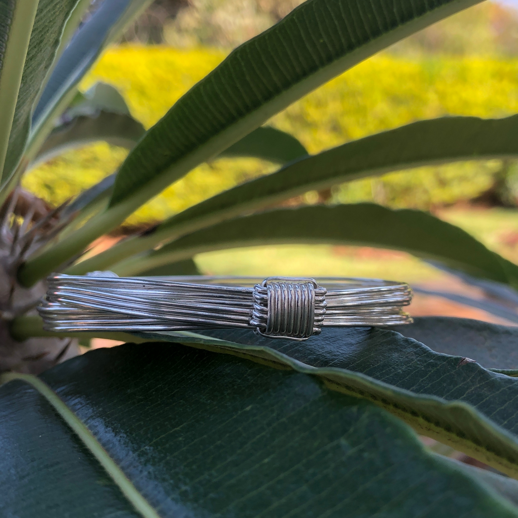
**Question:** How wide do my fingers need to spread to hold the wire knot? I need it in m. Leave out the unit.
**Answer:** 0.013

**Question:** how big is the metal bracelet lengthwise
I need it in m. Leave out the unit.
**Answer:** 0.066

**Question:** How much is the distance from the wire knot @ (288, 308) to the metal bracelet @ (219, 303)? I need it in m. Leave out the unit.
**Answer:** 0.013

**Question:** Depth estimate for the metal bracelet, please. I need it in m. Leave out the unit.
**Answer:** 0.129

